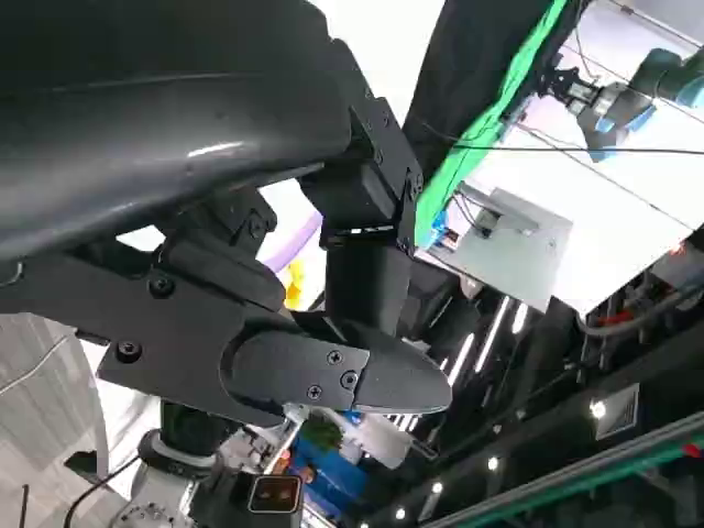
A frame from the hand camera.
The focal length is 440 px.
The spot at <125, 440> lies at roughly 0.42 m from the camera.
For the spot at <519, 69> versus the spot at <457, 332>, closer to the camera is the spot at <519, 69>.
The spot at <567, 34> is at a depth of 1.09 m.
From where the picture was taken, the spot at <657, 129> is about 1.74 m away.
